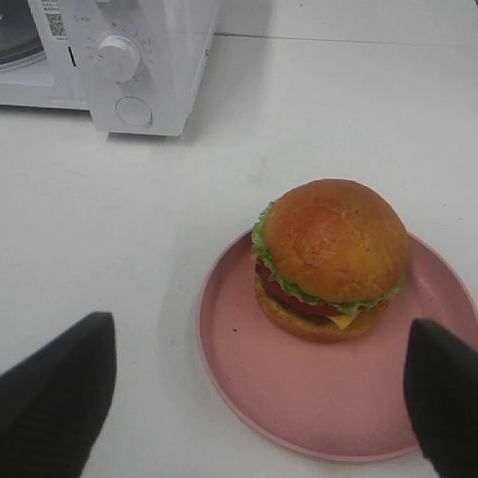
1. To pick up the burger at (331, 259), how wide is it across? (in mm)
Somewhere near 111 mm.
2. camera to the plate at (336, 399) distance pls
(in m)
It's about 0.345 m away.
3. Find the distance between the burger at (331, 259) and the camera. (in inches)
The camera is 13.0 in from the burger at (331, 259).
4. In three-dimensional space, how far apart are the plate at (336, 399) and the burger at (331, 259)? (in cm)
Estimated: 9.9 cm.
